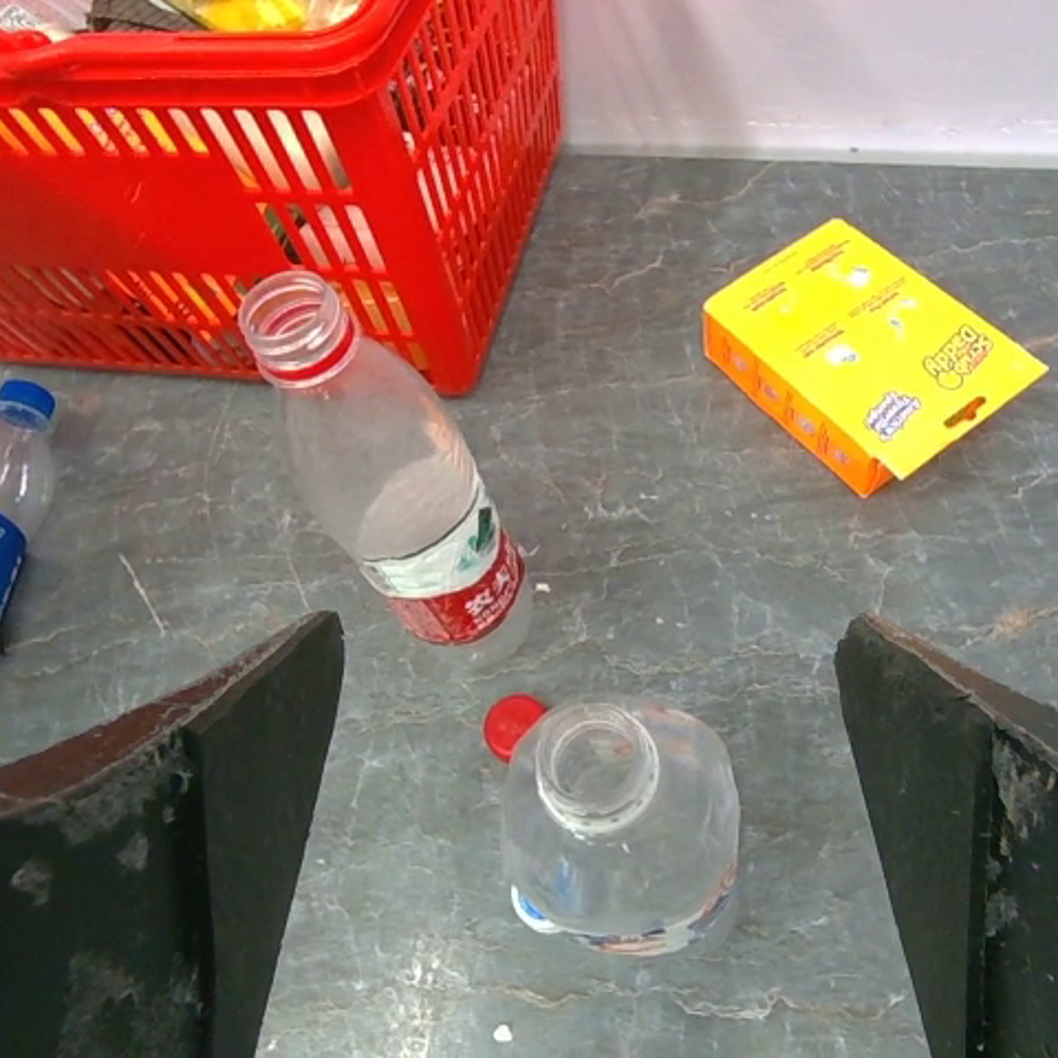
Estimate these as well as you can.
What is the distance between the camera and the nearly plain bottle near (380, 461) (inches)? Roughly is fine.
~11 in

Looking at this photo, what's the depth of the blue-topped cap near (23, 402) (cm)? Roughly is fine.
~52 cm

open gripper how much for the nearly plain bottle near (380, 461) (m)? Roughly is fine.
~0.06 m

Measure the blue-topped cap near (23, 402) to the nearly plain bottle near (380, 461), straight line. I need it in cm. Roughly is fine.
~36 cm

